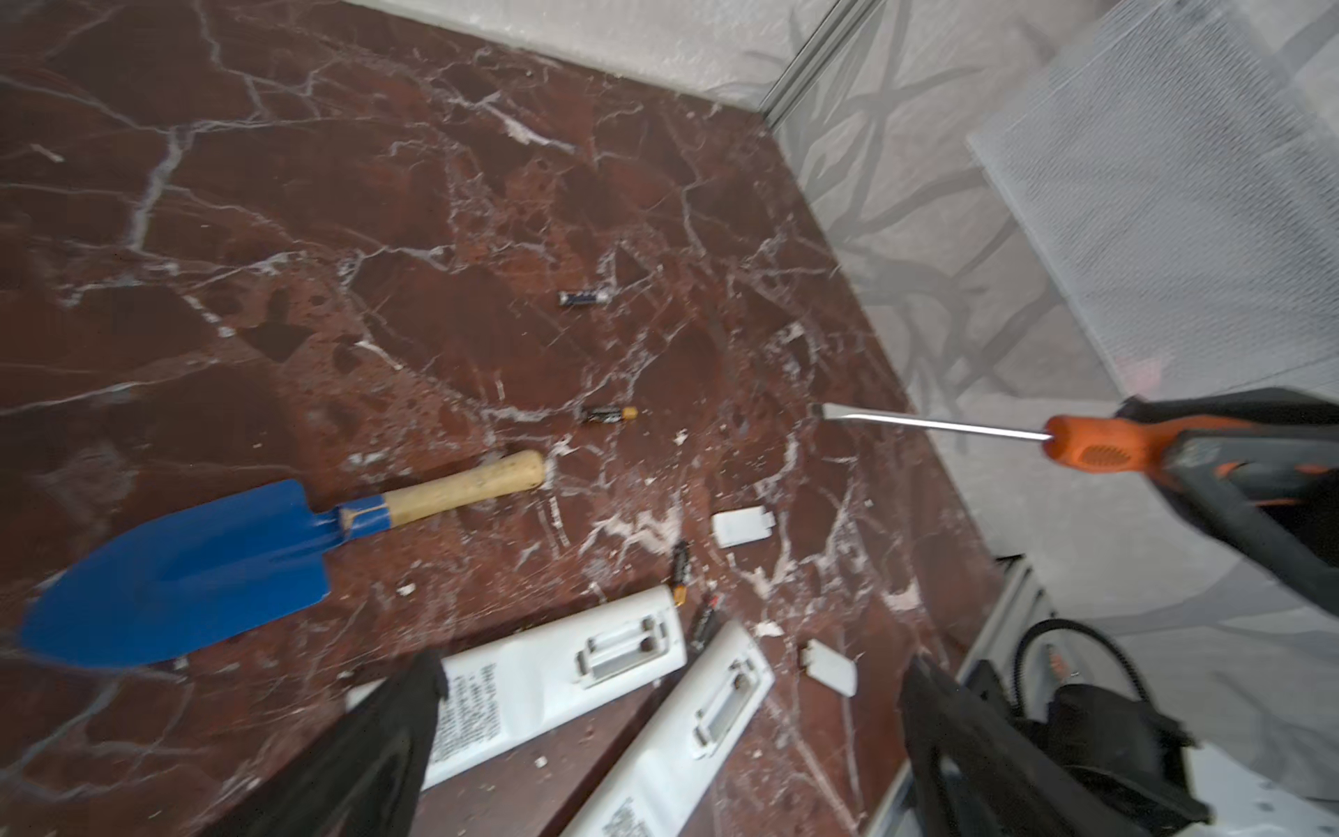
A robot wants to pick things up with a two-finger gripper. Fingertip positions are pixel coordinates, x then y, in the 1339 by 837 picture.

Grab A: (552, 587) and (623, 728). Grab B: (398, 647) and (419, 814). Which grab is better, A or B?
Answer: A

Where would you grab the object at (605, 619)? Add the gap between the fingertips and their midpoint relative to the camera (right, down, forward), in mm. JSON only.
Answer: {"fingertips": [[554, 599], [578, 734]], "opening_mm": 70, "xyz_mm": [-60, 136, 277]}

